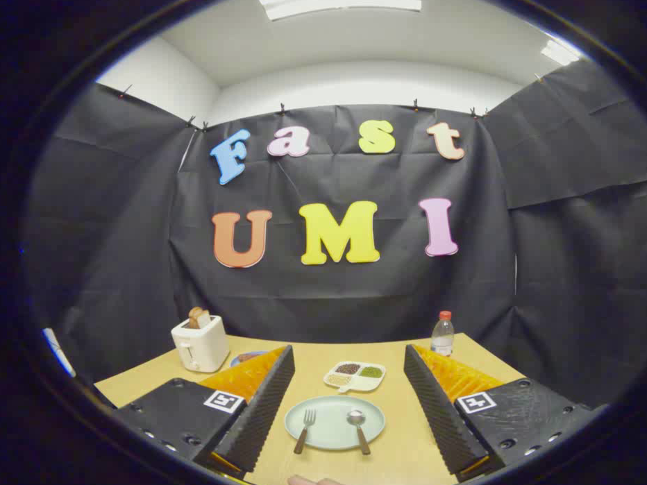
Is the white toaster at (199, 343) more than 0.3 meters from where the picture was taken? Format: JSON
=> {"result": true}
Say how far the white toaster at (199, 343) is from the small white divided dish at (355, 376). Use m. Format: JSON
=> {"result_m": 0.451}
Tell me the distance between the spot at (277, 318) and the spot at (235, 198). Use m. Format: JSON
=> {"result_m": 0.706}
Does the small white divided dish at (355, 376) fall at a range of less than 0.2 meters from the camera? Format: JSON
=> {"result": false}
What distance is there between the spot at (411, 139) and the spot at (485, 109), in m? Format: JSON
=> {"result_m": 0.810}
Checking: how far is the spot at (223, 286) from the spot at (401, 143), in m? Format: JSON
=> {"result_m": 1.250}
